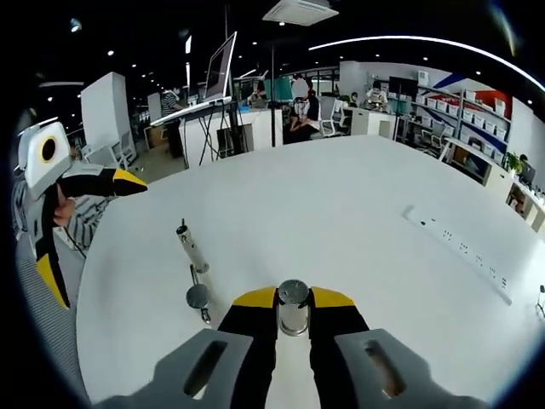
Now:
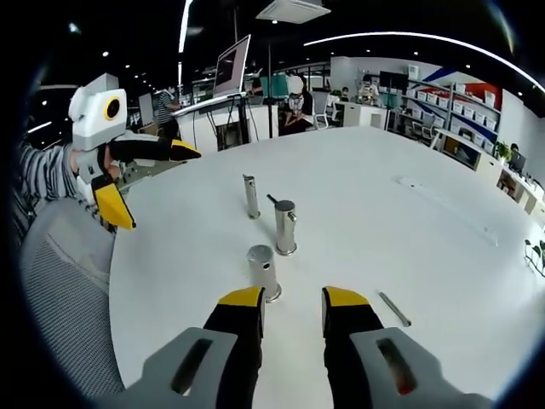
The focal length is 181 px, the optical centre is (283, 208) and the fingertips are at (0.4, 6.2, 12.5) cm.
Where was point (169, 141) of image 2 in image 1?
[112, 174]
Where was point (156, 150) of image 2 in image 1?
[100, 185]
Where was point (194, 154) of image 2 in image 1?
[141, 187]
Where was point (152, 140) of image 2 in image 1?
[94, 173]
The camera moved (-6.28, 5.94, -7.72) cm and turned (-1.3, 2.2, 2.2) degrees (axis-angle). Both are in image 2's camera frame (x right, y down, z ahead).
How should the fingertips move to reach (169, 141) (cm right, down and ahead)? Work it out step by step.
Match in image 1: (112, 174)
Lens distortion: too large to triangulate
Depth by eye ≈ 19.8 cm
Right of the camera ≈ -15.5 cm
Down from the camera ≈ -9.1 cm
From the fingertips = (right, down, depth) − fingertips = (-15.5, -9.1, 19.8) − (0.4, 6.2, 12.5) = (-15.9, -15.3, 7.3) cm
Between the fingers? no
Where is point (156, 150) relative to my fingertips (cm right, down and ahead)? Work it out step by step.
Match in image 1: (100, 185)
Lens distortion: too large to triangulate
Depth by eye ≈ 18.8 cm
Right of the camera ≈ -17.0 cm
Down from the camera ≈ -7.8 cm
From the fingertips = (right, down, depth) − fingertips = (-17.0, -7.8, 18.8) − (0.4, 6.2, 12.5) = (-17.4, -14.0, 6.3) cm
Between the fingers? no
